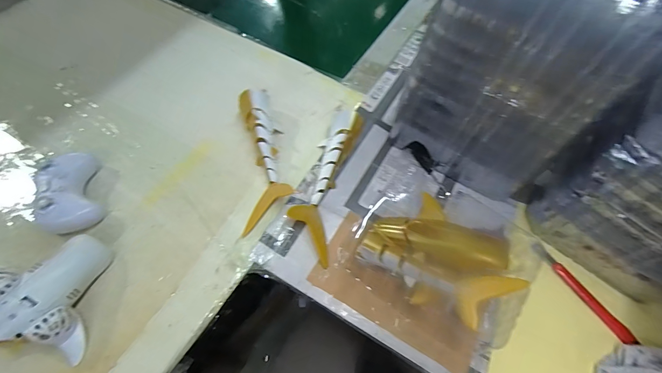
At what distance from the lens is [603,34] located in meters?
0.27

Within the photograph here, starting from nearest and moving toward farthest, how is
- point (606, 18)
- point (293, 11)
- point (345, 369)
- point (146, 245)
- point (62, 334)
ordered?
point (606, 18)
point (62, 334)
point (146, 245)
point (345, 369)
point (293, 11)

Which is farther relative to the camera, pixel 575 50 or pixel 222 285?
pixel 222 285

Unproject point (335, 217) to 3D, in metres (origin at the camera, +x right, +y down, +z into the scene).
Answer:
(0.005, 0.043, 0.440)

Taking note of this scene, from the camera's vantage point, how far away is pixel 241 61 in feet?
1.91

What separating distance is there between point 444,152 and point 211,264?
13.23 inches

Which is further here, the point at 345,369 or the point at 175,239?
the point at 345,369

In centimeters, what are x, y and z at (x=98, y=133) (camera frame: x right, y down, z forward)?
(-38.0, -8.5, 52.5)

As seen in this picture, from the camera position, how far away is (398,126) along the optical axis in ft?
1.58

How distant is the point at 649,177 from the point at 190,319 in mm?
485

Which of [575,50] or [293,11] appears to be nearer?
[575,50]

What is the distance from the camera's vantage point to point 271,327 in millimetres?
1066

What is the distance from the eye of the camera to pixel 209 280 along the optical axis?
38.1 centimetres

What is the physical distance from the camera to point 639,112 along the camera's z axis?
298 mm

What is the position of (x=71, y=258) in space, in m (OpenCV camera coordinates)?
(-0.298, 0.084, 0.363)

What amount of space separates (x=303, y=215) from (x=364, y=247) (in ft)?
0.35

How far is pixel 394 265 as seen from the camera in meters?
0.35

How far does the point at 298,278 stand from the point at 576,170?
34.0 centimetres

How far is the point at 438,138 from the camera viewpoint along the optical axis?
0.44 meters

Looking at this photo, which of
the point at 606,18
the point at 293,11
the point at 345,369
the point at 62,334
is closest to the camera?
the point at 606,18

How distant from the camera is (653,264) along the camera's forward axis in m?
0.36

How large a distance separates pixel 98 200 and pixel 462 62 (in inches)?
19.24

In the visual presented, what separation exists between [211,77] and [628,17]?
0.56 metres
